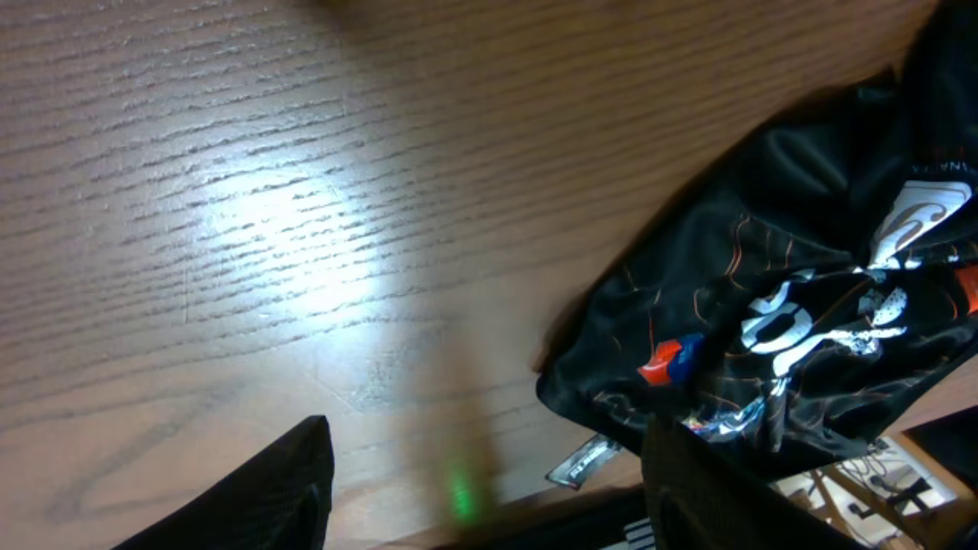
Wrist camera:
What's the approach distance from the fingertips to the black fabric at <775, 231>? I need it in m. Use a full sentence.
In the pointing direction, the distance still to close between the jaws and the black fabric at <775, 231> is 0.120 meters.

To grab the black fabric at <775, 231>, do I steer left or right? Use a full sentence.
To center on the black fabric at <775, 231>, the arm must translate right.

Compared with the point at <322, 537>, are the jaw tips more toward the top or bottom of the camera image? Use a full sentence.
The jaw tips are nearer the top of the camera image than the point at <322, 537>.

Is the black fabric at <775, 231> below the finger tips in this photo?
No.

